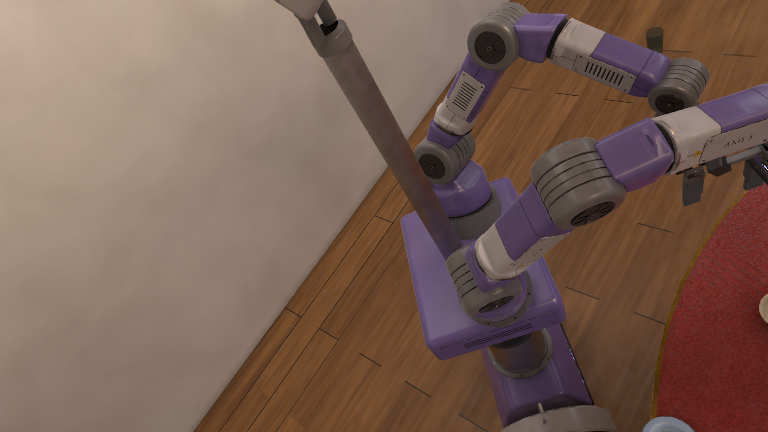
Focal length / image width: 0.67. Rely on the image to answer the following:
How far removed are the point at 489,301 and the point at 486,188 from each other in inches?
14.54

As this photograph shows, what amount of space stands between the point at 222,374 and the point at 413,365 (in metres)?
0.92

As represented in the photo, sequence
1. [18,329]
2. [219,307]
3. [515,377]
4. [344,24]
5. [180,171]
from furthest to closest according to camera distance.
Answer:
[219,307], [180,171], [18,329], [515,377], [344,24]

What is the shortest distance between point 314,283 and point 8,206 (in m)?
1.33

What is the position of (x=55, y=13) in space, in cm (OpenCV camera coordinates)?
(-97.3, -60.0, 153.6)

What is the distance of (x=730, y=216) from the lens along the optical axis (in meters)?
1.18

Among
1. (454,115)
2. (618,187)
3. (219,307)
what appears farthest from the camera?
(219,307)

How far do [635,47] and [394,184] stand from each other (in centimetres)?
197.8

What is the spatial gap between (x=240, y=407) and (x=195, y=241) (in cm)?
79.9

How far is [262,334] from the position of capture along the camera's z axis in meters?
2.51

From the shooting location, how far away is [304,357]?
2.34 m

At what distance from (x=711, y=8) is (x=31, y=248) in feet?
10.24

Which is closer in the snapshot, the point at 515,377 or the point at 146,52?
the point at 515,377

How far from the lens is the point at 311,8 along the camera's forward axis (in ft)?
2.04

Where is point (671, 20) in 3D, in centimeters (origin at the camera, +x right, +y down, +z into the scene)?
(146.4, -99.5, 264.1)

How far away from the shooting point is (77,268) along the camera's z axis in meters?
1.78

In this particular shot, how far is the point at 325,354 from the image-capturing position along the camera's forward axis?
2.31 m

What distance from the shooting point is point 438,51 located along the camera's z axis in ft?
9.56

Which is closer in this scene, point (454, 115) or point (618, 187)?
point (618, 187)

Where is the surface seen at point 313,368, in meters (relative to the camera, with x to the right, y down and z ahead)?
(-0.311, 0.673, 2.290)

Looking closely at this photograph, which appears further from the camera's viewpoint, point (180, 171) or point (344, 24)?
point (180, 171)

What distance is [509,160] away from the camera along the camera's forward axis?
253.3 centimetres

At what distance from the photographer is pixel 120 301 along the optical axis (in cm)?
192.9
